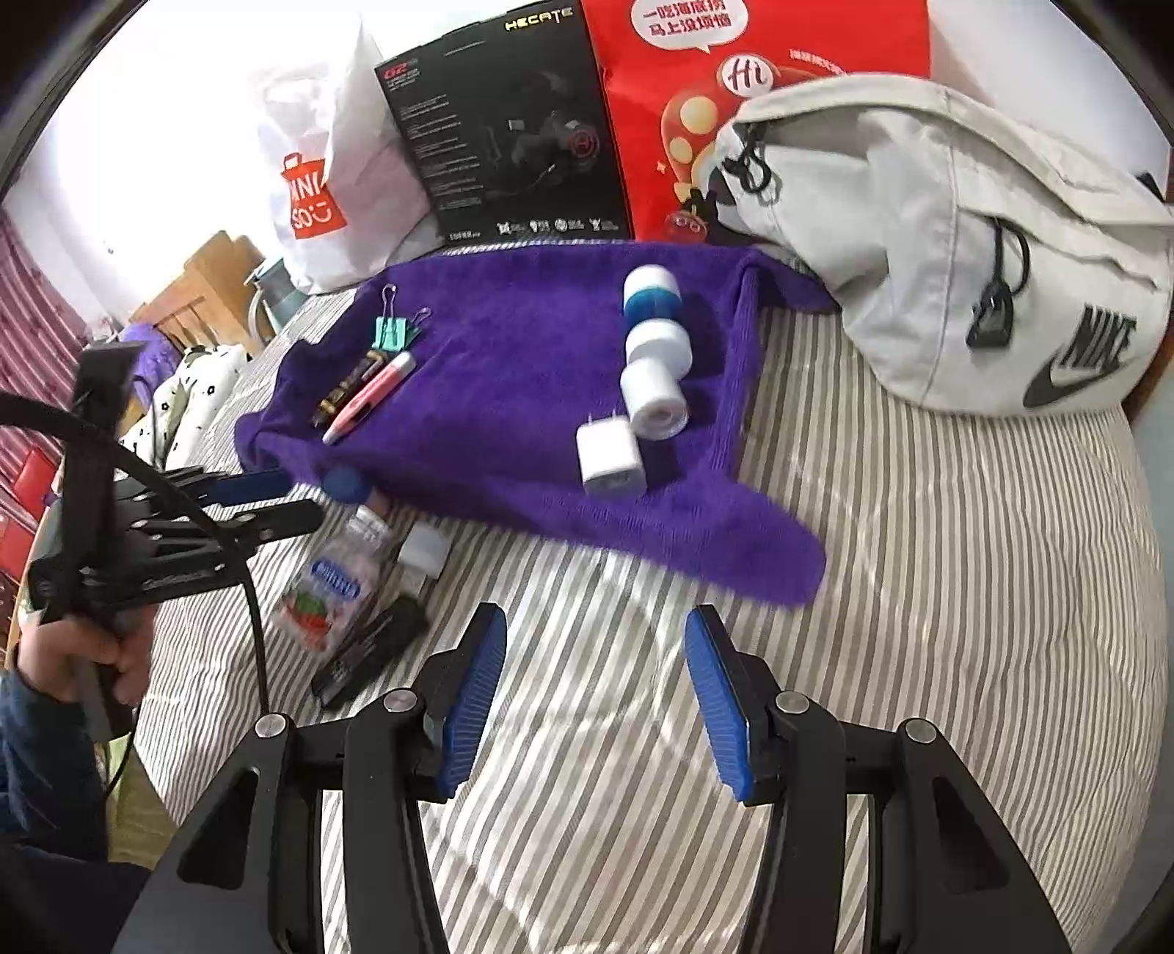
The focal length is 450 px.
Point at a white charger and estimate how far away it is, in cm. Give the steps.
Pixel: (608, 456)
Edges: (579, 463), (641, 453)
Apparent size = sqrt((641 - 579)**2 + (463 - 453)**2) = 63 px
Real size ~ 2.8 cm
Depth = focal length * real size / apparent size = 450 * 2.8 / 63 = 20.0 cm
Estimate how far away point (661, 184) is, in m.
0.28
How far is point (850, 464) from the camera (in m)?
0.21
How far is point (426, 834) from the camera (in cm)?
15.1
